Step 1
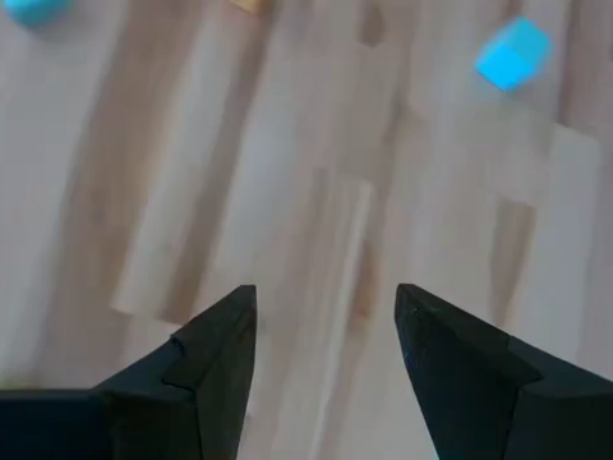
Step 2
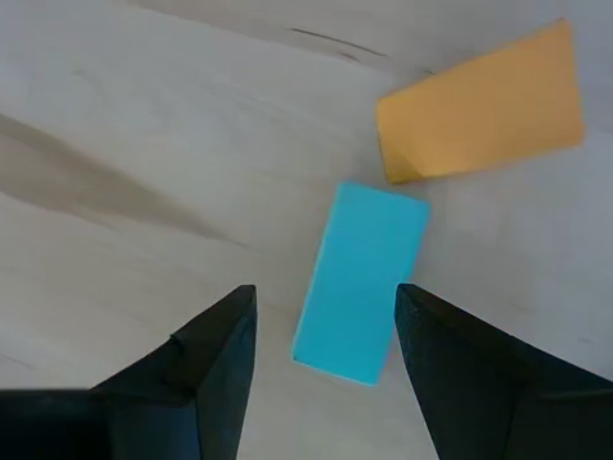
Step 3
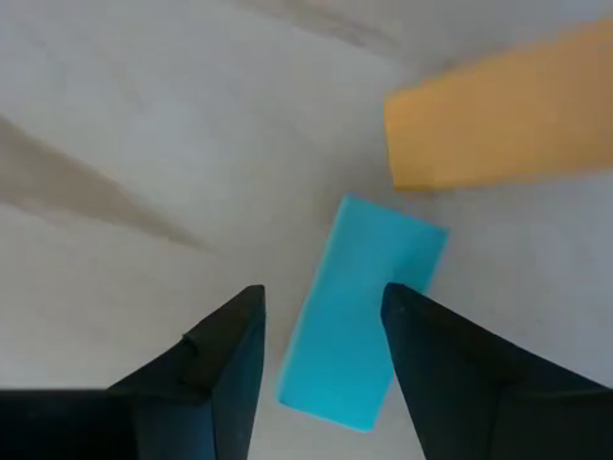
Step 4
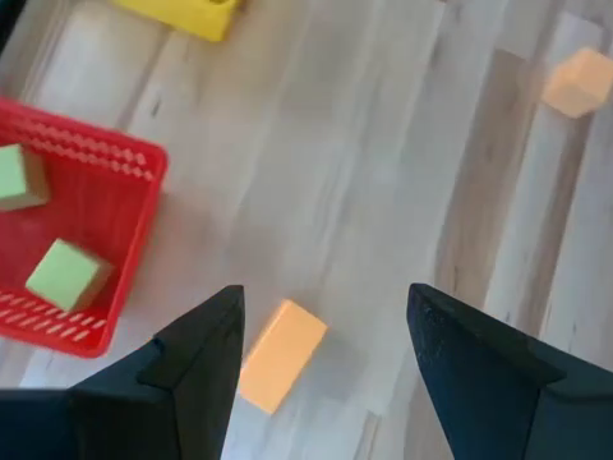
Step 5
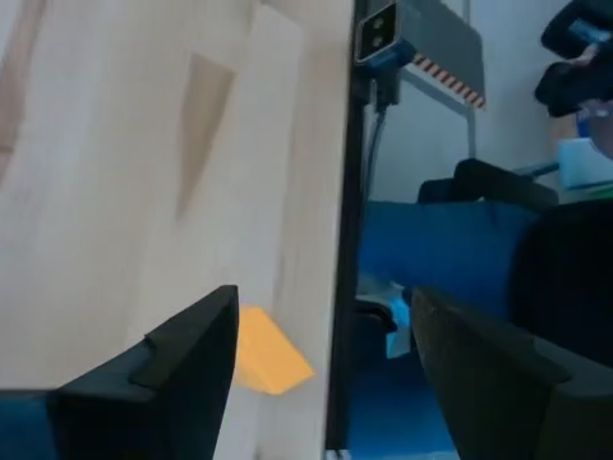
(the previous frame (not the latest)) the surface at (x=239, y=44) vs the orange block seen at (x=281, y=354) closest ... orange block seen at (x=281, y=354)
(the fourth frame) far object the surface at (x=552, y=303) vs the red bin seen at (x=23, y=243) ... surface at (x=552, y=303)
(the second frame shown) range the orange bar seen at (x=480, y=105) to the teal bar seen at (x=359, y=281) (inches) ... 2.4
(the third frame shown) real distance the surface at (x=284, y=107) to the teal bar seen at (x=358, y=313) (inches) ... 2.5
